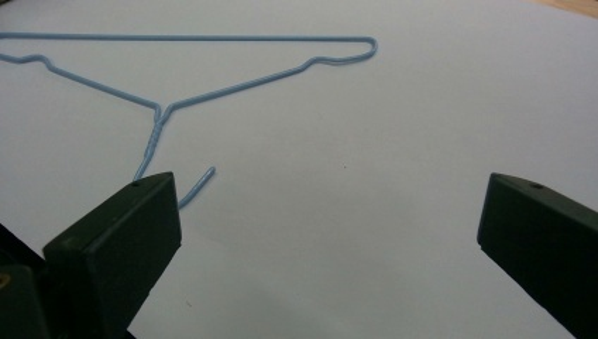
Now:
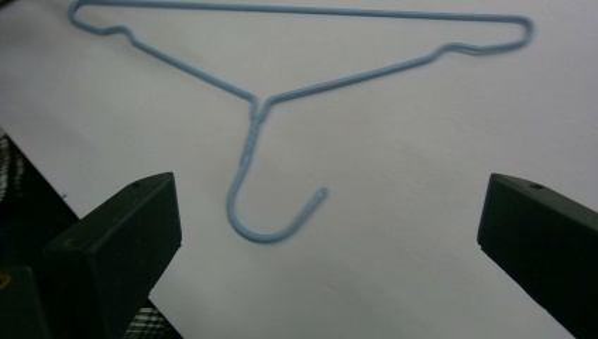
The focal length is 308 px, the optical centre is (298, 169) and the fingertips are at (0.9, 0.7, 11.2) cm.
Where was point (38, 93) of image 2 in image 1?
out of view
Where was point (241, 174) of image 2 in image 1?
[145, 163]
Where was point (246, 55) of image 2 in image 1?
[151, 74]
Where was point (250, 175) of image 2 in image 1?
[153, 163]
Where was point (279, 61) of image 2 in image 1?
[180, 77]
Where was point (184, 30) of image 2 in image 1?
[97, 56]
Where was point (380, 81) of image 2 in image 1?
[262, 87]
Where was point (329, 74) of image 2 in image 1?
[221, 84]
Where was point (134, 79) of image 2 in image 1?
[50, 98]
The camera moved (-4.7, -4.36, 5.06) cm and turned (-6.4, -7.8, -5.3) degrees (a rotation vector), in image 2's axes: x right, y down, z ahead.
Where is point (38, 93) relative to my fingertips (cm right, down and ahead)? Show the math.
Same point in image 1: out of view, so can't triangulate
Estimated depth ≈ 23.8 cm
Right of the camera ≈ -20.3 cm
Down from the camera ≈ -5.9 cm
Offset = (right, down, depth) − fingertips = (-20.3, -5.9, 23.8) − (0.9, 0.7, 11.2) = (-21.2, -6.6, 12.6) cm
Between the fingers? no
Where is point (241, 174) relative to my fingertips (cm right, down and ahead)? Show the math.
Same point in image 1: (145, 163)
Lens distortion: small
Without the rotation = (145, 163) rotated by (6.4, 7.8, 5.3) degrees = (196, 118)
Parallax in y = 118 − 174 = -56 px
Pixels from centre = 118 − 169 = -51 px
Depth = (focal length × move down − pixels from centre × move ahead) ÷ parallax = (308 × (-4.36) − (-51) × 5.06) ÷ (-56) = (-1342.88 − (-258.06)) ÷ (-56) = -1084.82 ÷ (-56) = 19.4 cm
Right of the camera = (x − centre x) × depth ÷ focal length = (241 − 298) × 19.4 ÷ 308 = -3.6 cm
Down from the camera = (y − centre y) × depth ÷ focal length = (174 − 169) × 19.4 ÷ 308 = 0.3 cm
Offset = (right, down, depth) − fingertips = (-3.6, 0.3, 19.4) − (0.9, 0.7, 11.2) = (-4.5, -0.4, 8.2) cm
Between the fingers? no
